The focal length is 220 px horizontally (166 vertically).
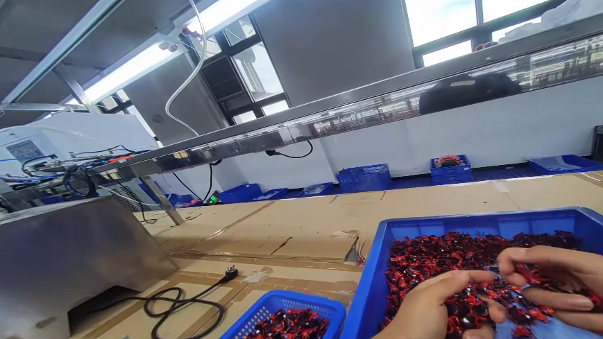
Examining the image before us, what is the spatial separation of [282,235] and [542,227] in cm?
82.5

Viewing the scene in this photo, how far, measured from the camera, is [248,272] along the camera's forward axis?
688 mm

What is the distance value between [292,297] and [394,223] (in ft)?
1.059

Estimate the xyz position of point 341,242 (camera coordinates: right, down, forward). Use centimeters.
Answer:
(13.3, 32.7, 68.5)

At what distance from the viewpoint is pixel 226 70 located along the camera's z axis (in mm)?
3306

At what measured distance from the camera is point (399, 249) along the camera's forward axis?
0.469m

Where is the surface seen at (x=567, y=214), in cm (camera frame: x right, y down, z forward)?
(55.5, 12.2, 33.5)

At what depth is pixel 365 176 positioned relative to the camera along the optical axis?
8.970ft

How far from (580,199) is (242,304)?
3.562 ft

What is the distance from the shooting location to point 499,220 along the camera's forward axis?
1.294ft

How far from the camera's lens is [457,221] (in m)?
0.440

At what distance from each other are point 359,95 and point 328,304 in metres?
0.449

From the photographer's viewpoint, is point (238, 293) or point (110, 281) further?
point (110, 281)

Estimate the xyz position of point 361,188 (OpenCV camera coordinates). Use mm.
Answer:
(787, 338, 2724)

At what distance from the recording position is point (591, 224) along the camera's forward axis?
0.290 m

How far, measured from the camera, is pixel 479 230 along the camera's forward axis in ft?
1.405

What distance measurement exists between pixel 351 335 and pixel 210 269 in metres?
0.680

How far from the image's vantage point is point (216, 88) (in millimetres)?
3751

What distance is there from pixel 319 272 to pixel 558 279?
519 millimetres
